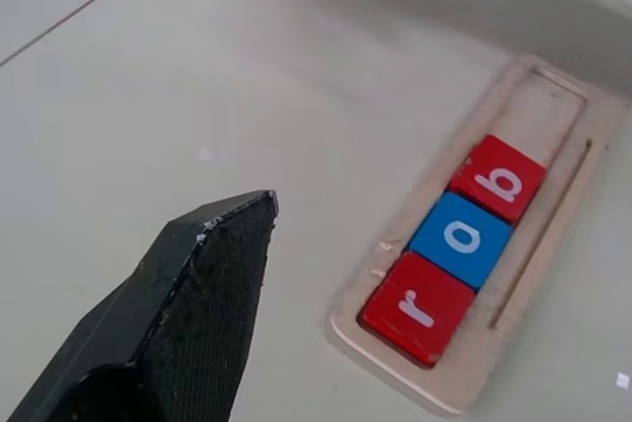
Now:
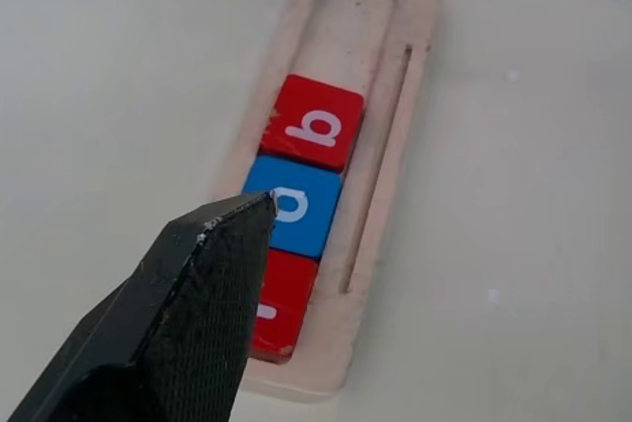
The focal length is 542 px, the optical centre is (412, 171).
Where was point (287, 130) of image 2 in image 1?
[476, 177]
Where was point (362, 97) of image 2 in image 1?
[544, 169]
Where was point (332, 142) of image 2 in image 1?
[511, 198]
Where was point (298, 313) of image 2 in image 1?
[448, 331]
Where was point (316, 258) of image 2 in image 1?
[475, 290]
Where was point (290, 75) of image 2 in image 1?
[488, 135]
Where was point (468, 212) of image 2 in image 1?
[615, 296]
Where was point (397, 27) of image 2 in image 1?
[583, 122]
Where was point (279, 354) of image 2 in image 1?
[425, 360]
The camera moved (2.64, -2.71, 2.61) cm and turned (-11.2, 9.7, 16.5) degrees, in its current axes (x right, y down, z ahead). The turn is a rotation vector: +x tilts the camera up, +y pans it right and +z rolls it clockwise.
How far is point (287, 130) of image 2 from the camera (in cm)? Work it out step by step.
In image 1: (476, 177)
Lens distortion: small
With the camera's turn undone = (476, 177) rotated by (11.2, -9.7, -16.5) degrees = (369, 66)
Parallax in x = 369 - 287 = 82 px
Pixels from centre = 369 - 412 = -43 px
Depth = (focal length × move right - pixels from centre × move ahead) / parallax = (542 × 2.64 - (-43) × 2.61) / 82 = (1430.88 - (-112.23)) / 82 = 1543.11 / 82 = 18.8 cm
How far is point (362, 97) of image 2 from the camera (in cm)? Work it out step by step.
In image 1: (544, 169)
Lens distortion: small
With the camera's turn undone = (544, 169) rotated by (11.2, -9.7, -16.5) degrees = (432, 40)
Parallax in x = 432 - 362 = 70 px
Pixels from centre = 432 - 412 = 20 px
Depth = (focal length × move right - pixels from centre × move ahead) / parallax = (542 × 2.64 - 20 × 2.61) / 70 = (1430.88 - 52.2) / 70 = 1378.68 / 70 = 19.7 cm
